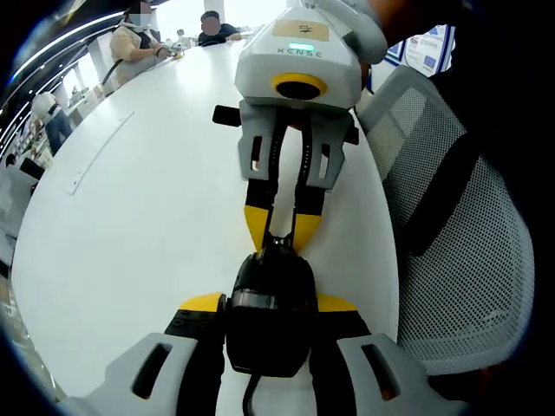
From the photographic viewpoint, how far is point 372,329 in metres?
0.14

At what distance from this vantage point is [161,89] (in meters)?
0.44

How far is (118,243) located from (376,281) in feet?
1.04

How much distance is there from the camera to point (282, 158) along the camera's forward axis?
244 mm

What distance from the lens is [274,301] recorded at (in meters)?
0.07

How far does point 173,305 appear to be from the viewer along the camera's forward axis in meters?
0.15

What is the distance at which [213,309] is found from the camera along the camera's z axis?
0.273 ft

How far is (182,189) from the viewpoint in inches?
8.57

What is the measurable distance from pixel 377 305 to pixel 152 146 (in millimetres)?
413

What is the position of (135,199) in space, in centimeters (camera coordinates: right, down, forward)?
(-20.1, -1.7, 21.0)

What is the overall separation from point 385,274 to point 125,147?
0.50 meters

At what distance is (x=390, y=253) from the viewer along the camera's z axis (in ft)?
0.59

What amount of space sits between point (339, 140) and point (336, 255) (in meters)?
0.11

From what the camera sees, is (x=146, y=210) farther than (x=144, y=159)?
No

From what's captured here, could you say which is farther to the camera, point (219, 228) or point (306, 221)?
point (219, 228)

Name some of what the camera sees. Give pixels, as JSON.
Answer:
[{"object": "mesh chair", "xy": [451, 225]}]

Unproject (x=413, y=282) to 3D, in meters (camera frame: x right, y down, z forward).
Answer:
(0.171, 0.089, 0.166)

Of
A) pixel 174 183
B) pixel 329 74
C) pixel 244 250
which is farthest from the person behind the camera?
pixel 174 183
